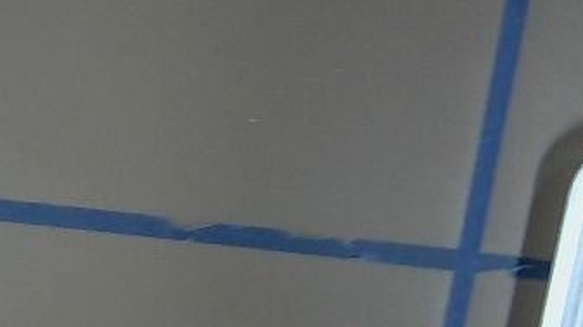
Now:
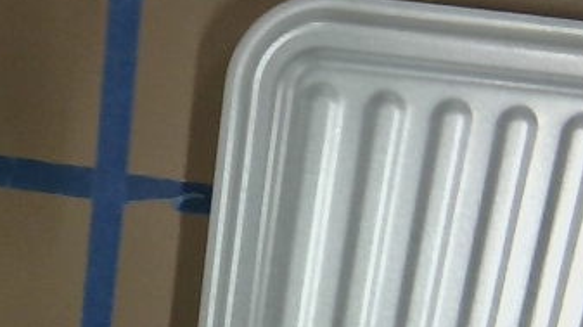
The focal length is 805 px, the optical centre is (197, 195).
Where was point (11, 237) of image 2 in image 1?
[396, 299]
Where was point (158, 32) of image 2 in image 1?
[511, 156]
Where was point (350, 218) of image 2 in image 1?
out of view
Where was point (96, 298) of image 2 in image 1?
out of view
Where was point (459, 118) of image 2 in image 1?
out of view
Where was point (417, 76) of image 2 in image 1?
out of view
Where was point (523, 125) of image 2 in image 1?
out of view
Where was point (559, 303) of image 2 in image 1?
out of view
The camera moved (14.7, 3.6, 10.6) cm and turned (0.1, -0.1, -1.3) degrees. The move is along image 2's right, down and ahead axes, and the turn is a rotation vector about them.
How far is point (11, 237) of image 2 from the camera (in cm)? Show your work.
In image 1: (396, 299)
Lens distortion: small
Without the rotation = (396, 299) rotated by (-0.1, 0.1, 1.3) degrees = (395, 305)
Disparity in x = 395 - 11 = 384 px
Pixels from centre = 395 - 197 = 198 px
Depth = (focal length * move right - pixels from centre * move ahead) / disparity = (805 * 14.7 - 198 * 10.6) / 384 = (11833.5 - 2098.8) / 384 = 9734.7 / 384 = 25.4 cm
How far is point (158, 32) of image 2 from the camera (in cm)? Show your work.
In image 1: (511, 156)
Lens distortion: small
Without the rotation = (511, 156) rotated by (-0.1, 0.1, 1.3) degrees = (513, 165)
Disparity in x = 513 - 158 = 355 px
Pixels from centre = 513 - 197 = 316 px
Depth = (focal length * move right - pixels from centre * move ahead) / disparity = (805 * 14.7 - 316 * 10.6) / 355 = (11833.5 - 3349.6) / 355 = 8483.9 / 355 = 23.9 cm
